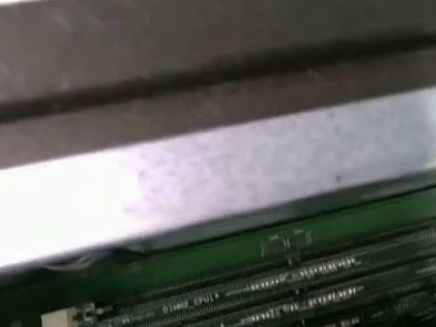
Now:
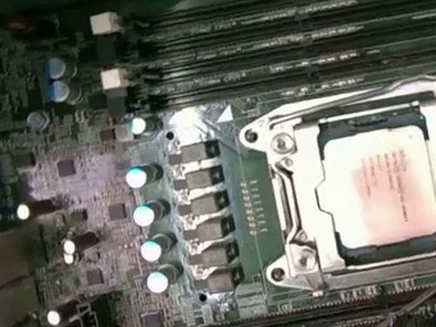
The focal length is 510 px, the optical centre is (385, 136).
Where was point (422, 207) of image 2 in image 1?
out of view
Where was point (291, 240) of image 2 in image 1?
out of view
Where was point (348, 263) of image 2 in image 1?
out of view
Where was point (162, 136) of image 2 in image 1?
out of view
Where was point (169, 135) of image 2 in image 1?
out of view
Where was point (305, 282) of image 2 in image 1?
out of view
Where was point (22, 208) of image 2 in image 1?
out of view
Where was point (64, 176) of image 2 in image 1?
out of view
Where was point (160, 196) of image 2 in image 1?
out of view
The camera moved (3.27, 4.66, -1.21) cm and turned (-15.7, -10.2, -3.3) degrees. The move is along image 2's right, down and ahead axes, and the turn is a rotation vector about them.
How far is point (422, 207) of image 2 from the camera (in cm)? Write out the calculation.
Same point in image 1: out of view, so can't triangulate
Estimated depth ≈ 19.7 cm
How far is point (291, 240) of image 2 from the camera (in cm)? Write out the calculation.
Same point in image 1: out of view, so can't triangulate
Estimated depth ≈ 20.0 cm
